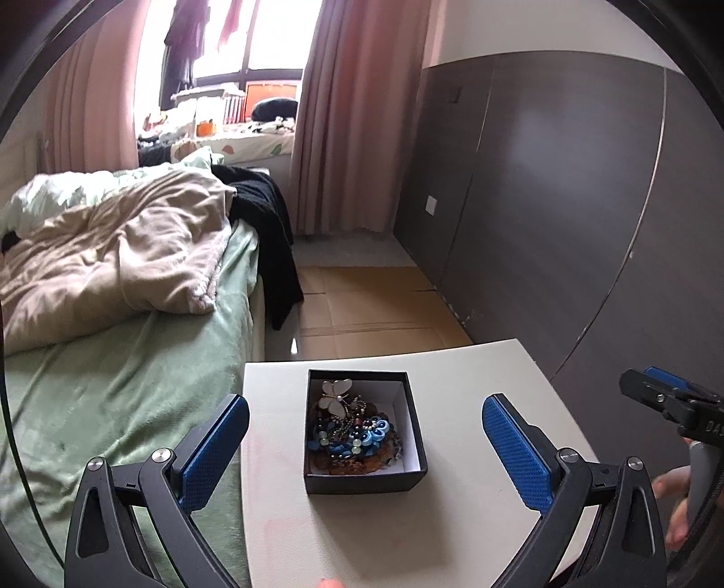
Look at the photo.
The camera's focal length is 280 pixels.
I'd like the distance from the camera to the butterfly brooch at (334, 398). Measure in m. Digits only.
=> 0.269
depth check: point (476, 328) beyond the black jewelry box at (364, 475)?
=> yes
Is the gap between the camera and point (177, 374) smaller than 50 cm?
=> yes
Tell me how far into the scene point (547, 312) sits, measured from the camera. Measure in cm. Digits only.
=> 71.4
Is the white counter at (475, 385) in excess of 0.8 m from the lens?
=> no
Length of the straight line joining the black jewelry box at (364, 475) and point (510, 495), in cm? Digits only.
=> 18.4
